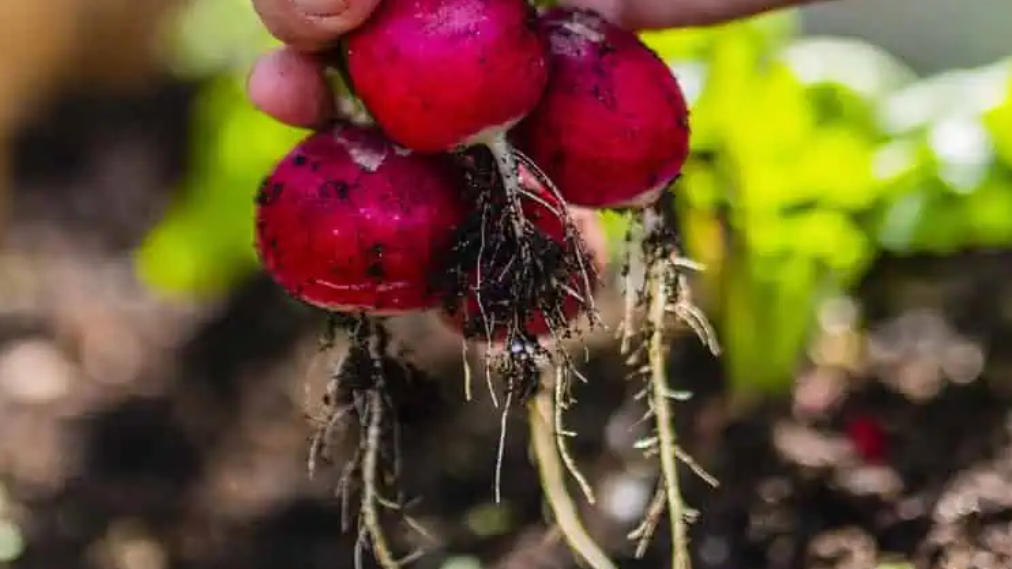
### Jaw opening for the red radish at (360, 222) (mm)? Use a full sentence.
The span of the red radish at (360, 222) from edge to edge is 27 millimeters.

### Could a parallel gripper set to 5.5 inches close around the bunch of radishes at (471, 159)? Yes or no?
yes

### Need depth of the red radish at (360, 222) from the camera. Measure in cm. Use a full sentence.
From the viewpoint of this photo, the red radish at (360, 222) is 38.7 centimeters away.

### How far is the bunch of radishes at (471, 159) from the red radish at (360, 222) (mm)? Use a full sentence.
The actual distance between the bunch of radishes at (471, 159) and the red radish at (360, 222) is close to 22 millimeters.

